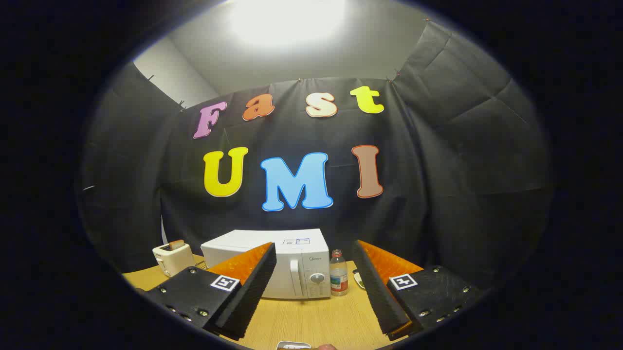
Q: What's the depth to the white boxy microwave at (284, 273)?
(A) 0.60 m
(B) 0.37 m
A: B
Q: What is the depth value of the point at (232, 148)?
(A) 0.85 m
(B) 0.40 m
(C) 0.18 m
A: A
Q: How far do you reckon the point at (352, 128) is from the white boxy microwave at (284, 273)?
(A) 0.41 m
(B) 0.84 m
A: B
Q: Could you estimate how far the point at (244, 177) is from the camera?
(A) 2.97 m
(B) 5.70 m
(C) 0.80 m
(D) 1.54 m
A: C
